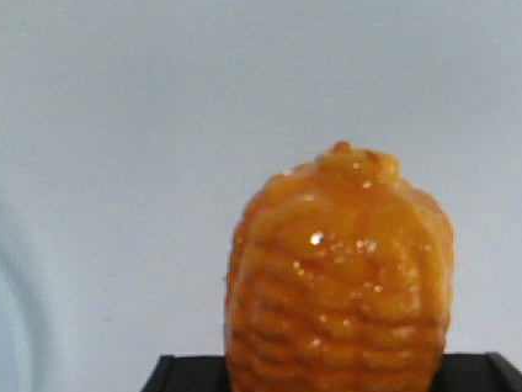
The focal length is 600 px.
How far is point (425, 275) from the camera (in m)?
0.101
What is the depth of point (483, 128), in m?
0.229
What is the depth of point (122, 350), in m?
0.244
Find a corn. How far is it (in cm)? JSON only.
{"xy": [339, 298], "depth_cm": 9.5}
